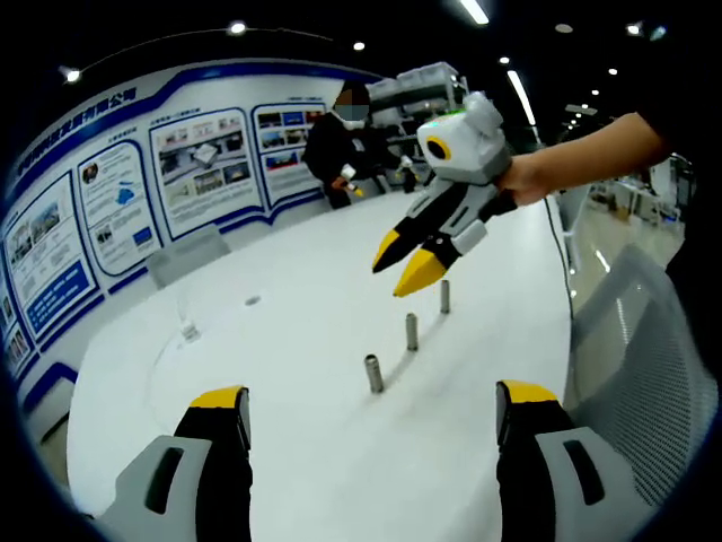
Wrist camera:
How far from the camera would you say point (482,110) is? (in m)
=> approx. 0.147 m
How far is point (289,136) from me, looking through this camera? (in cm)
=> approx. 209.9 cm
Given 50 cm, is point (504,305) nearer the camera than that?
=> yes
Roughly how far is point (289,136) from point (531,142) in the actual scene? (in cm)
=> approx. 482.4 cm
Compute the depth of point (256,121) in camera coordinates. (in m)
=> approx. 1.789 m
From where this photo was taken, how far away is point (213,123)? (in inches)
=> approx. 58.4 in
